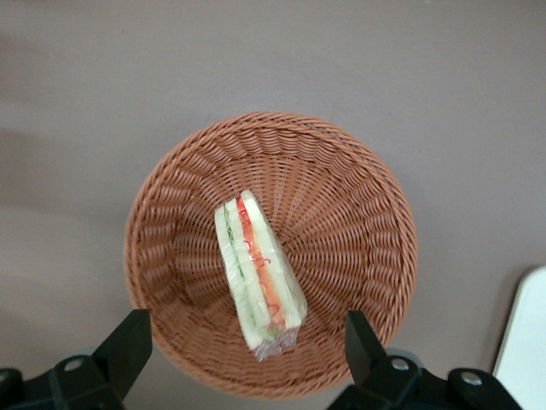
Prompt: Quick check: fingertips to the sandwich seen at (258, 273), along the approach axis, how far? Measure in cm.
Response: 12 centimeters

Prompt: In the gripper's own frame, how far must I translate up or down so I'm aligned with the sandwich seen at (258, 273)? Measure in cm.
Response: Down: 2 centimeters

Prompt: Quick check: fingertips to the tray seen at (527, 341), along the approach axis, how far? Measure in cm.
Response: 21 centimeters

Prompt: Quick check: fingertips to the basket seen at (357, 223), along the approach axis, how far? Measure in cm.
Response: 21 centimeters

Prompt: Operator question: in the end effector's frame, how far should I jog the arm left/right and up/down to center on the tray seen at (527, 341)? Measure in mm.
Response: Right: 314 millimeters and down: 141 millimeters

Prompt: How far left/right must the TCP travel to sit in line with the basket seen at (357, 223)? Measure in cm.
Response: Right: 10 centimeters

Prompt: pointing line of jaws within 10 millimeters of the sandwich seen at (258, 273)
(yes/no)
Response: No

